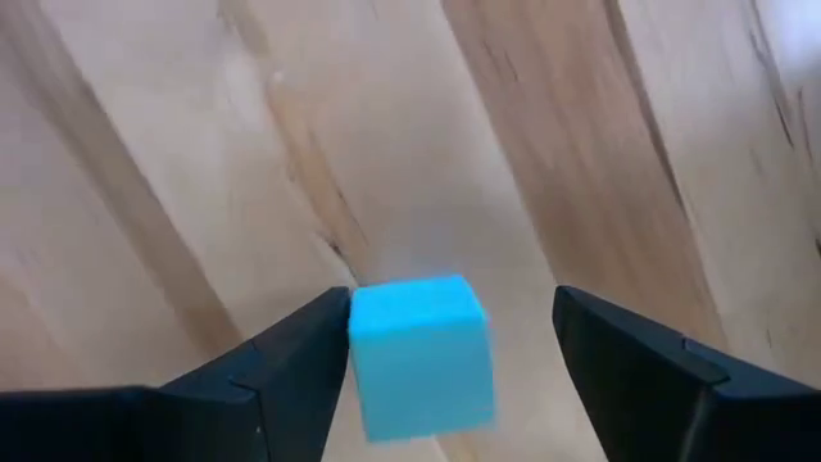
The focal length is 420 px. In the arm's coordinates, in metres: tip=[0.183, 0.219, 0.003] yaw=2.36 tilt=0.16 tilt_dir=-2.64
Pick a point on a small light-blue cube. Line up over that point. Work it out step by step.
Small light-blue cube: pixel (421, 353)
Spot straight below the gripper: (459, 303)
Gap right in the picture ~ -0.011 m
Gap up in the picture ~ -0.005 m
Picture right, in the arm's axes = (cos(yaw), sin(yaw)) = (cos(2.36), sin(2.36)) = (-0.710, 0.704)
Picture up, in the arm's axes = (-sin(yaw), cos(yaw)) = (-0.704, -0.710)
Move = gap right * picture right + gap up * picture up = -0.011 * (-0.710, 0.704) + (-0.005) * (-0.704, -0.710) = (0.011, -0.004) m
Target = tip + move = (0.183, 0.219) + (0.011, -0.004) = (0.194, 0.215) m
Length of the move = sqrt(0.011**2 + (-0.004)**2) = 0.012 m
Already lined up (within 0.02 m)? 0.012 < 0.02, so yes
